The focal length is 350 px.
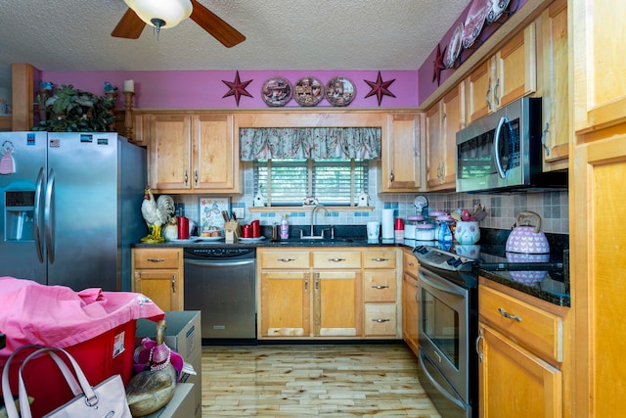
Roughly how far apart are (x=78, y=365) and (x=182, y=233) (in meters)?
2.89

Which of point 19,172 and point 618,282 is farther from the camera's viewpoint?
point 19,172

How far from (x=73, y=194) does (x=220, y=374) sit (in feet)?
5.92

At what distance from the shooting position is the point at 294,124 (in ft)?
11.0

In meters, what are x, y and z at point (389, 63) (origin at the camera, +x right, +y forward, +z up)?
(0.71, 3.24, 1.34)

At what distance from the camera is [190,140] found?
3.34 metres

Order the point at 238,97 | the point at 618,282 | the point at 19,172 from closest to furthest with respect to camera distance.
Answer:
the point at 618,282
the point at 19,172
the point at 238,97

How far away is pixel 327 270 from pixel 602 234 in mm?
2335

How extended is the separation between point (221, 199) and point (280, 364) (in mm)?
1754

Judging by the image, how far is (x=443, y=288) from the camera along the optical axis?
196cm

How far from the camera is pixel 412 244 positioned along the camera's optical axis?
2.94 meters

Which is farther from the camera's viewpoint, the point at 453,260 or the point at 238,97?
the point at 238,97

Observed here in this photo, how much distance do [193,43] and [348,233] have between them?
2.25m

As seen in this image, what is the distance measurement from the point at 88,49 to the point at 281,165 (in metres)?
1.94

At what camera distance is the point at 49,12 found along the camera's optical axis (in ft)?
7.86

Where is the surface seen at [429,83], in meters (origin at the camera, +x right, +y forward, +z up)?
(1.01, 3.05, 1.09)

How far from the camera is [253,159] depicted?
3.38 m

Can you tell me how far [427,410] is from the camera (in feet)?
6.88

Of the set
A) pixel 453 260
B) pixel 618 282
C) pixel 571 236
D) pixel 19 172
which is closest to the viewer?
pixel 618 282

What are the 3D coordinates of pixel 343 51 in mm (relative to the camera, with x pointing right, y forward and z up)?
(262, 2990, 1338)

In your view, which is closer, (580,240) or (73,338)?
(73,338)

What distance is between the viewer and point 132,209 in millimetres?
3084

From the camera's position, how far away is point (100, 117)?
308 centimetres
